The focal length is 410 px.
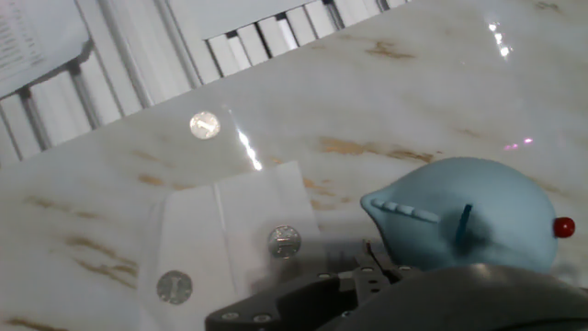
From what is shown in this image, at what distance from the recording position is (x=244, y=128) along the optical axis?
36.4cm

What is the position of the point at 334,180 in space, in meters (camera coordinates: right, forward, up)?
(0.031, 0.368, -0.012)

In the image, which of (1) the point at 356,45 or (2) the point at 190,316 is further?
(1) the point at 356,45

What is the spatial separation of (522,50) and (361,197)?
0.675 feet

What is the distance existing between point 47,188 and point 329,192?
0.779 feet

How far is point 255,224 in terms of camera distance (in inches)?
12.19

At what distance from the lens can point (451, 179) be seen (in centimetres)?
29.2

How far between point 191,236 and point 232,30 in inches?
7.30

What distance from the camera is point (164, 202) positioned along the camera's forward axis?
0.308m

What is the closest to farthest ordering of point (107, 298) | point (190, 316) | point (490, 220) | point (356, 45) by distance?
point (490, 220), point (190, 316), point (107, 298), point (356, 45)

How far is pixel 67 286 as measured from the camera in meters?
0.343

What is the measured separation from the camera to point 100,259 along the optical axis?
34.7 centimetres

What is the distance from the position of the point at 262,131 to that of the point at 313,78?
6.6cm

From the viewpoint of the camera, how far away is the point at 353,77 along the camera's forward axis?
375mm

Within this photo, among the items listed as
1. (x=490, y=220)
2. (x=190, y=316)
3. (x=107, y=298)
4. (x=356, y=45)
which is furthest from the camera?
(x=356, y=45)

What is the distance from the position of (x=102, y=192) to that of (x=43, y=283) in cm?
8.7

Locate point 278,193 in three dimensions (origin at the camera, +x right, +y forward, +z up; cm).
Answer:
(-1.6, 31.7, -2.0)

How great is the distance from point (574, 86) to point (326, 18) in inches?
9.52

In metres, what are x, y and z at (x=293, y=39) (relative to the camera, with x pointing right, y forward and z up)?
(-0.006, 0.375, 0.114)

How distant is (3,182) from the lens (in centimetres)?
34.6

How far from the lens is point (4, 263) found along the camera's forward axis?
1.118 feet

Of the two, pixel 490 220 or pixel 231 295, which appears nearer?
pixel 490 220

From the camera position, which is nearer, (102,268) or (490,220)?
(490,220)
